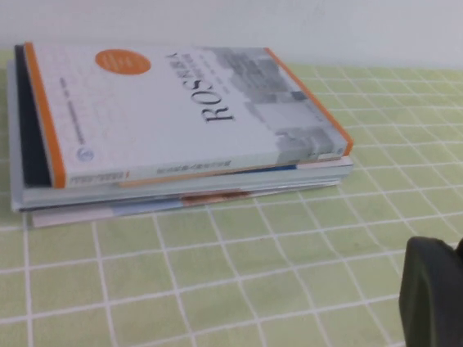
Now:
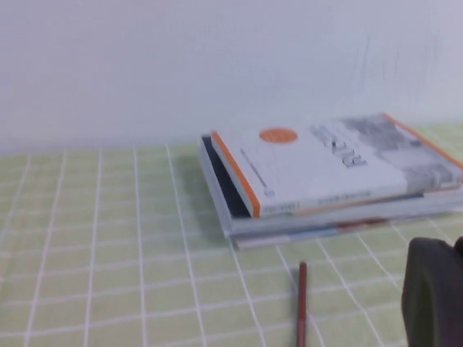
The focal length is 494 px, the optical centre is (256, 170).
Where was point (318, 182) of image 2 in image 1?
[161, 142]
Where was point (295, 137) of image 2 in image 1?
[147, 67]
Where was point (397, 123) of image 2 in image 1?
[281, 65]
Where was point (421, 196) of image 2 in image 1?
[294, 167]
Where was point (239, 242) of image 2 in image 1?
[35, 217]
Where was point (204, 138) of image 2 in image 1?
[18, 49]
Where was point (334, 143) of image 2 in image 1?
[197, 83]
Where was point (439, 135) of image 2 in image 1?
[328, 80]
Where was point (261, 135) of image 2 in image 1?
[98, 58]
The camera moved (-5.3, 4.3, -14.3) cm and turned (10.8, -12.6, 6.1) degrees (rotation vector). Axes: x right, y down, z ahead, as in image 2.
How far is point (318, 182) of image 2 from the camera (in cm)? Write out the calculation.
Same point in image 1: (161, 142)
Lens distortion: small
Without the rotation = (161, 142) rotated by (-10.8, 12.6, -6.1) degrees = (273, 240)
Parallax in y = 240 − 182 = 58 px
Pixels from centre = 240 − 170 = 70 px
Depth = (focal length × move down − pixels from centre × move ahead) ÷ parallax = (494 × 4.3 − 70 × (-14.3)) ÷ 58 = (2124.2 − (-1001)) ÷ 58 = 3125.2 ÷ 58 = 53.9 cm
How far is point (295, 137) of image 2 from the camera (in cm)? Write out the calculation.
Same point in image 1: (147, 67)
Lens distortion: small
Without the rotation = (147, 67) rotated by (-10.8, 12.6, -6.1) degrees = (254, 169)
Parallax in x = 254 − 295 = -41 px
Pixels from centre = 254 − 256 = -2 px
Depth = (focal length × move right − pixels from centre × move ahead) ÷ parallax = (494 × (-5.3) − (-2) × (-14.3)) ÷ (-41) = (-2618.2 − 28.6) ÷ (-41) = -2646.8 ÷ (-41) = 64.6 cm
